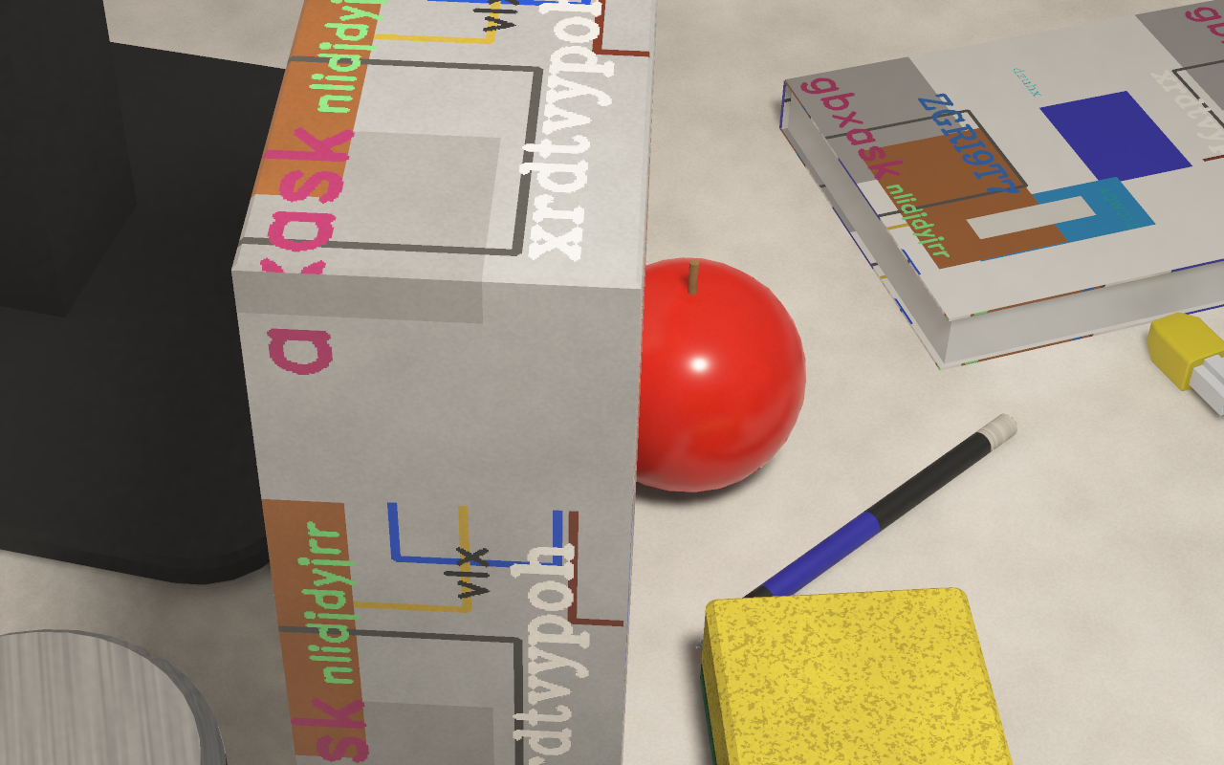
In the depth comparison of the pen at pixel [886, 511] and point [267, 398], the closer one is point [267, 398].
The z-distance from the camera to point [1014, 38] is 28.2 inches.
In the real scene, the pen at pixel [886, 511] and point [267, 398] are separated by 11.0 inches, point to point.
